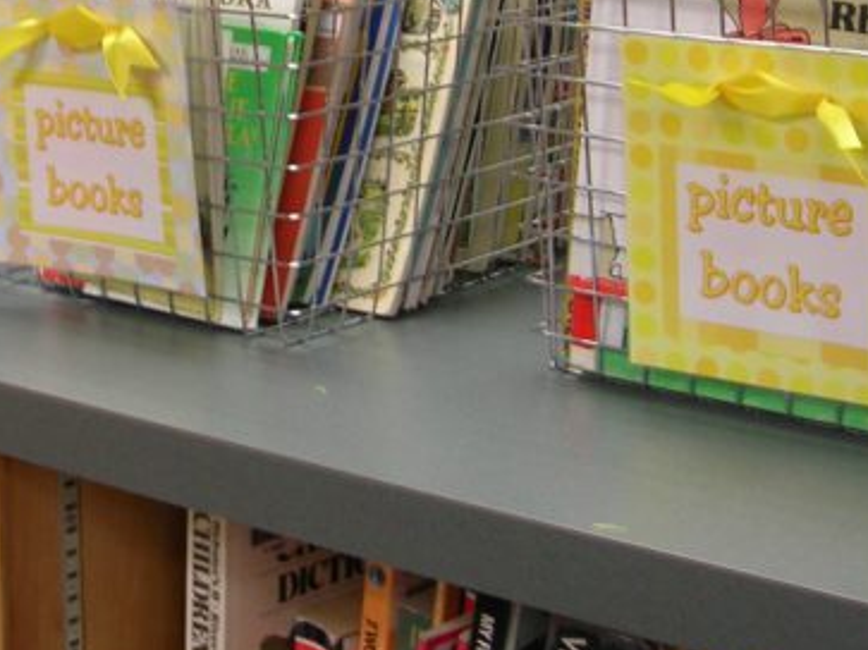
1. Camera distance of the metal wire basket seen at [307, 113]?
That's 162.7 cm.
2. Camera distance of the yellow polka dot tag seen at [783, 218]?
That's 143.5 cm.
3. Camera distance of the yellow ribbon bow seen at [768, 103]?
That's 141.9 cm.
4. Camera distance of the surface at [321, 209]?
That's 166.0 cm.
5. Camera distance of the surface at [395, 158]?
That's 169.6 cm.
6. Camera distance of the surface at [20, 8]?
That's 168.4 cm.
